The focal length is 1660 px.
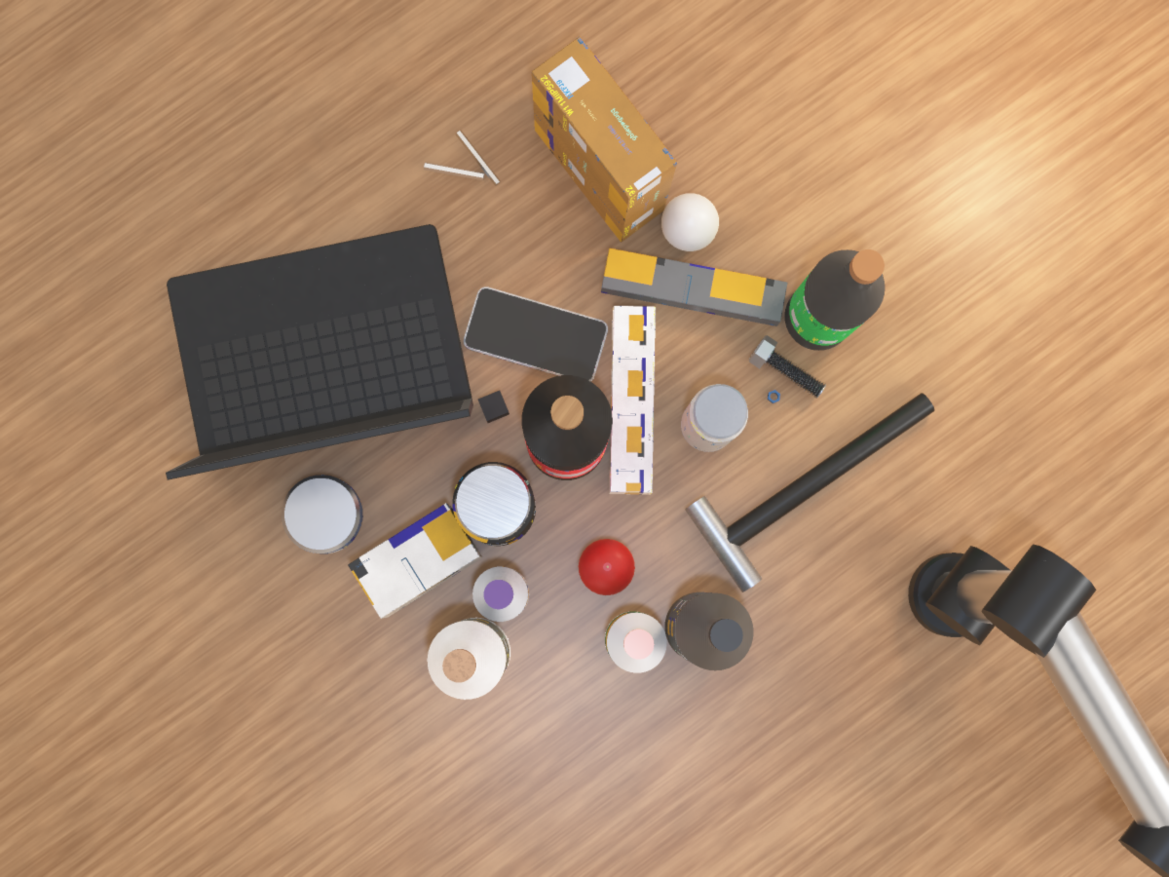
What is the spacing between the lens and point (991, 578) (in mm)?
1586

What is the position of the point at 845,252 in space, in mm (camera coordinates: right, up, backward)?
(260, 185, -1656)

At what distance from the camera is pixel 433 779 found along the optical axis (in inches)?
70.92

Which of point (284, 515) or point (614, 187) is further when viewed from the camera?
point (284, 515)

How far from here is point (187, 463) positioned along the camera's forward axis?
1.712 meters

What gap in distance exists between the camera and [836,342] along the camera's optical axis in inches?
70.74

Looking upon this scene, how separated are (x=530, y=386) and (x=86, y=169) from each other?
552mm

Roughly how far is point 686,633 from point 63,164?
2.869 feet

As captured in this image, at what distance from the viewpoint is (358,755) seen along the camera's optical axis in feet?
5.913

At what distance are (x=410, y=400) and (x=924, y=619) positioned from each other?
23.86 inches

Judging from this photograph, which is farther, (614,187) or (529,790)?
(529,790)

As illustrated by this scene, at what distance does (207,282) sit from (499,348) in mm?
330

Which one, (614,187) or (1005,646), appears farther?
(1005,646)

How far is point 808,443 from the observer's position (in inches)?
72.39

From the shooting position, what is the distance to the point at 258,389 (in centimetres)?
182.3

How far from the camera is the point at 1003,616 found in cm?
146.9

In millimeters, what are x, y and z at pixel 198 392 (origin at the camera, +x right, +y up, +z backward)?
(-423, 51, -1822)

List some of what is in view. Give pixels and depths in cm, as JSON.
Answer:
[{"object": "bolt", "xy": [784, 366], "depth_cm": 182.3}, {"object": "bottle", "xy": [501, 593], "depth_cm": 167.8}]
